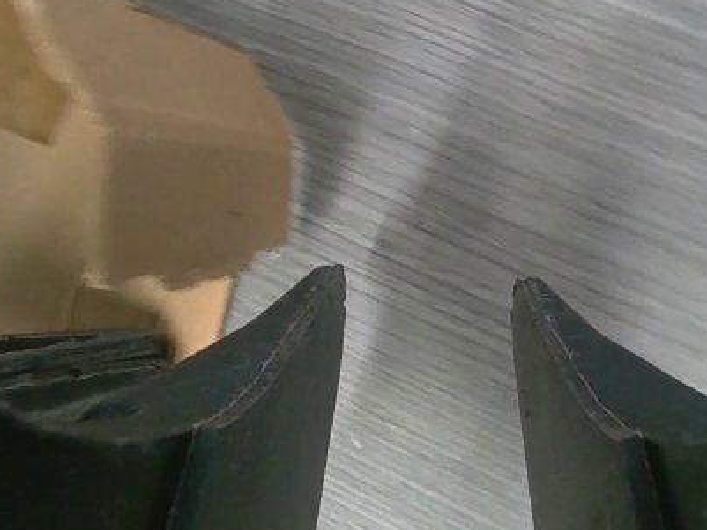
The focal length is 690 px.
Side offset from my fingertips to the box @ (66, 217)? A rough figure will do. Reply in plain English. In the left-right direction, the box @ (66, 217) is displaced from the claw by 10 centimetres to the left.
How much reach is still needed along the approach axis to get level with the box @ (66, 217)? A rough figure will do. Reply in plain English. The along-axis distance from the fingertips to the box @ (66, 217) works out to 4 centimetres.
